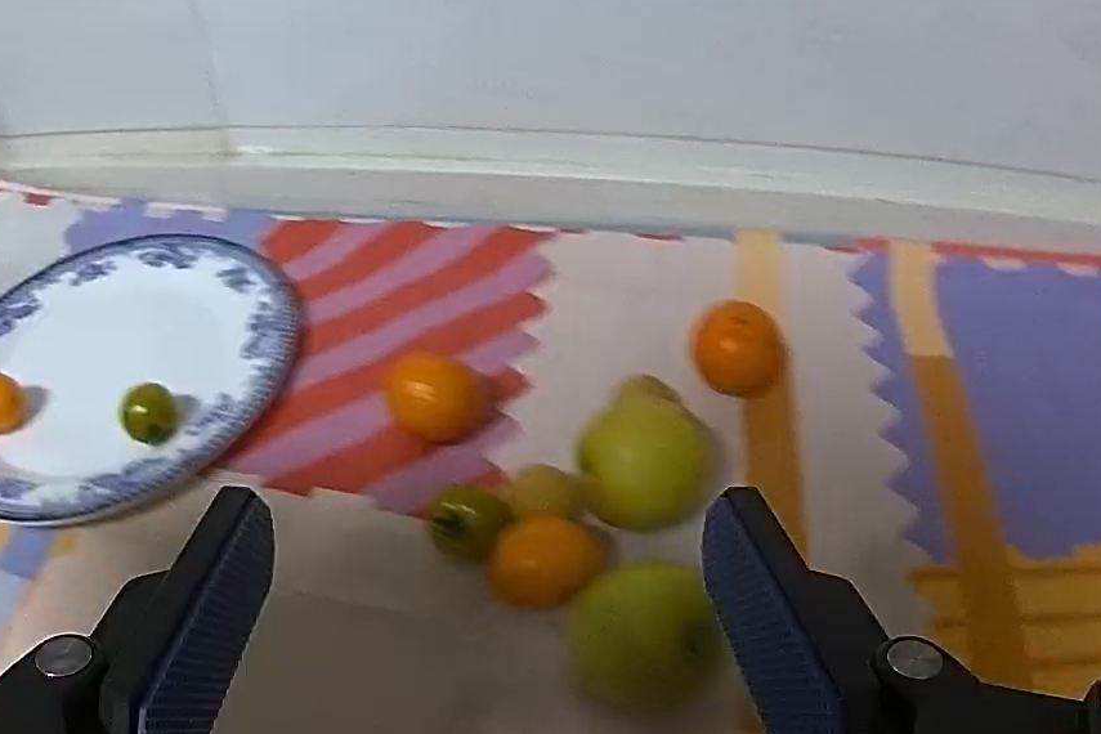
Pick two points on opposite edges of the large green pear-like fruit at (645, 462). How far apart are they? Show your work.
Physical span ≈ 5.1 cm
Edges: (594, 514), (694, 414)
Span in pixels = √((694 − 594)² + (514 − 414)²) = 141 px
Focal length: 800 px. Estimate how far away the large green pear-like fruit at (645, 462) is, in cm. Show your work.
Depth = focal length × physical span / span in pixels = 800 × 5.1 / 141 = 28.9 cm
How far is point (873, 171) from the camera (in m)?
0.39
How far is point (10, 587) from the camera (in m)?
0.27
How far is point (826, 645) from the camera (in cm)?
7.6
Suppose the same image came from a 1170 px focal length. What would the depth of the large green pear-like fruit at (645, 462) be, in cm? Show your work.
Depth = focal length × physical span / span in pixels = 1170 × 5.1 / 141 = 42.3 cm
